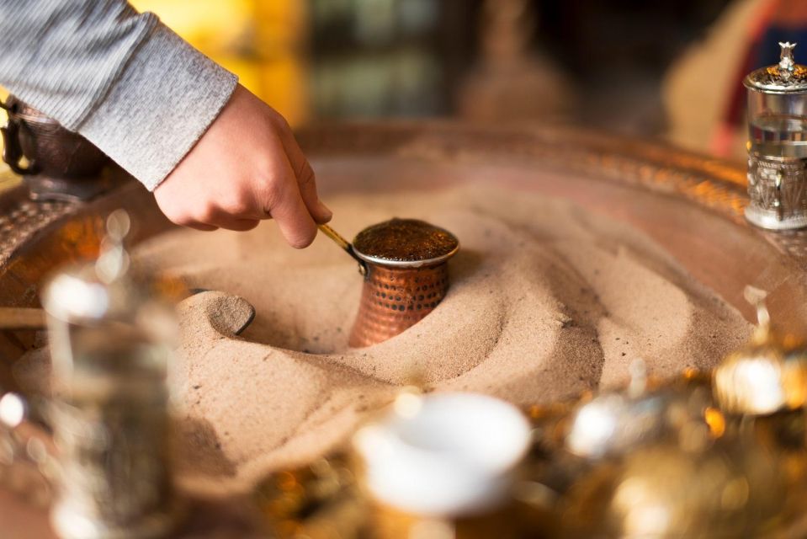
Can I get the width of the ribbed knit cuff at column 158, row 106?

8.3 centimetres

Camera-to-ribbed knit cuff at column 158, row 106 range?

83.2 centimetres

